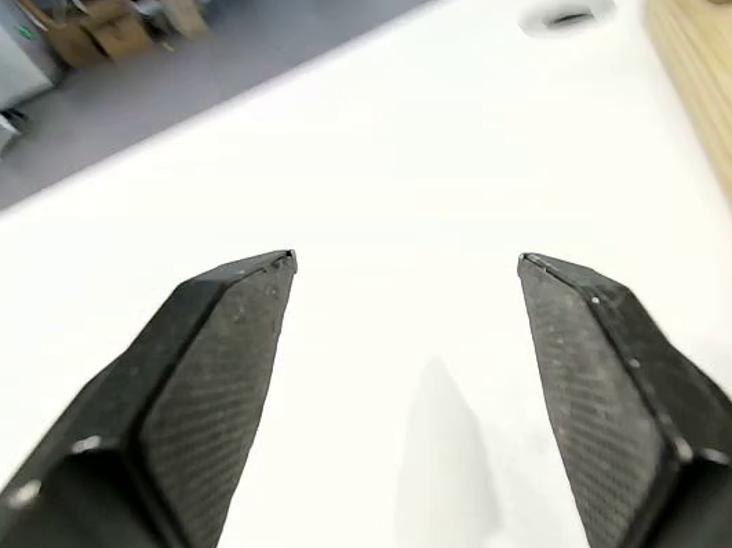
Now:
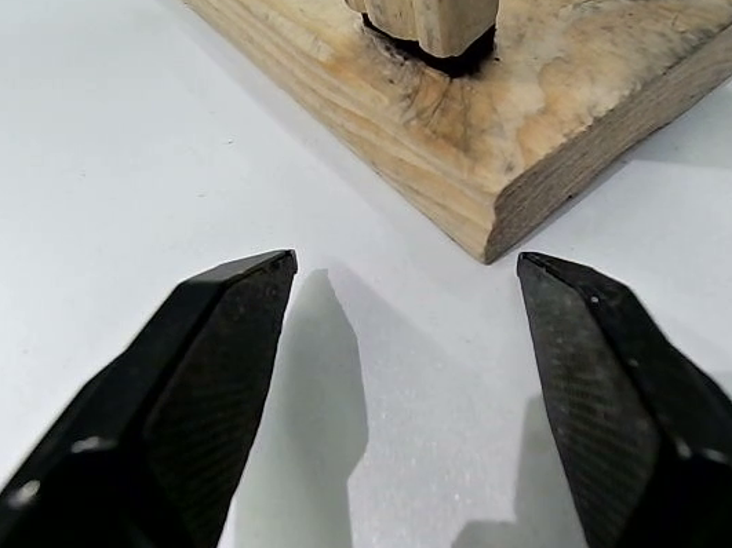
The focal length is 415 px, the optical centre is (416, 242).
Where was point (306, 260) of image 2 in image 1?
hidden
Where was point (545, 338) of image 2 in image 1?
on the gripper
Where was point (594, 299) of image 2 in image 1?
on the gripper
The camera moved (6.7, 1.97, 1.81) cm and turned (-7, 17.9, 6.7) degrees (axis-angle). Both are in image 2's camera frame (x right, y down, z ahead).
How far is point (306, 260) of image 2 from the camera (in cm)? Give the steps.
Match in image 1: hidden, so can't triangulate
Depth ≈ 11.8 cm
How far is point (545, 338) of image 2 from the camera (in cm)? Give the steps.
Match in image 1: it moves with the camera, so can't triangulate
Depth ≈ 7.9 cm
